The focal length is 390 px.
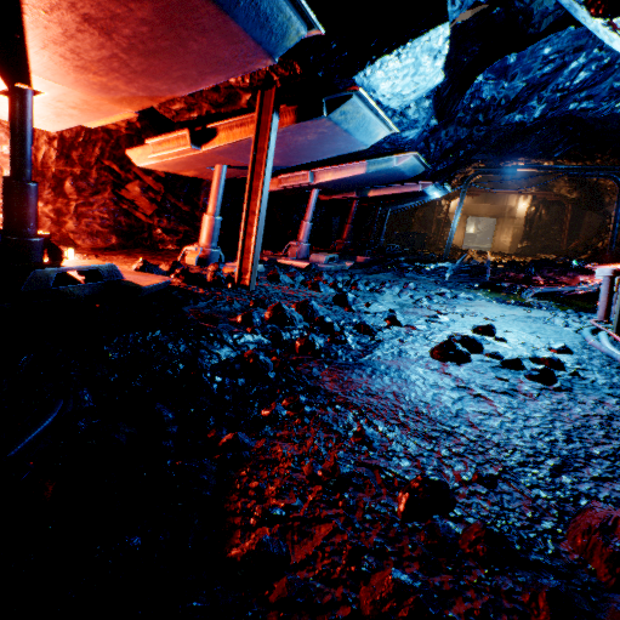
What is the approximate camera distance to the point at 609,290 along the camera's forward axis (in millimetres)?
4851

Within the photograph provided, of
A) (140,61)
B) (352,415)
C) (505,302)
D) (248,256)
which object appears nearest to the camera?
(352,415)

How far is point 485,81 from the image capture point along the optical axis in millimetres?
7497

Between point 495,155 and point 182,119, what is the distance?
11.9 metres

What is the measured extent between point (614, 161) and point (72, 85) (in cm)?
1661

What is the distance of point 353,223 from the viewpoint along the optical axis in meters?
16.2

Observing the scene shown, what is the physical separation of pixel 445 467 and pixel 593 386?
1.83 m

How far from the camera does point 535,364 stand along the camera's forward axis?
3.14m

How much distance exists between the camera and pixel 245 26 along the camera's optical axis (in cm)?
262

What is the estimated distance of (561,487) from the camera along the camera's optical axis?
1.60m

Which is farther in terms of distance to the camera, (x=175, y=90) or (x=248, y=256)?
(x=248, y=256)

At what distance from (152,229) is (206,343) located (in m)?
5.68

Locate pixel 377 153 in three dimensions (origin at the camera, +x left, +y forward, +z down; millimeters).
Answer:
(-1199, 7100, -2788)

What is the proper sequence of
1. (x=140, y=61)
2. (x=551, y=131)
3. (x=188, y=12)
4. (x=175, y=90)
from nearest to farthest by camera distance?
(x=188, y=12) < (x=140, y=61) < (x=175, y=90) < (x=551, y=131)

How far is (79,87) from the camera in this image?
3.07 metres

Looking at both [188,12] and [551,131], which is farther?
[551,131]

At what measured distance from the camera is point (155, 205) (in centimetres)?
737

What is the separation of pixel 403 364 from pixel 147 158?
4167 millimetres

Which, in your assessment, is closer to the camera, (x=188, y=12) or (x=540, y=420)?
(x=540, y=420)

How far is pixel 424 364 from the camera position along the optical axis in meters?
2.86

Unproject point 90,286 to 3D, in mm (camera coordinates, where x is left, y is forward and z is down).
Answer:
(1895, 3261, -196)

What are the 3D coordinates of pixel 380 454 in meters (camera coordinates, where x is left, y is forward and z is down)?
(-0.30, 1.67, 0.62)

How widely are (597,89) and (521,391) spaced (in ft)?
23.6
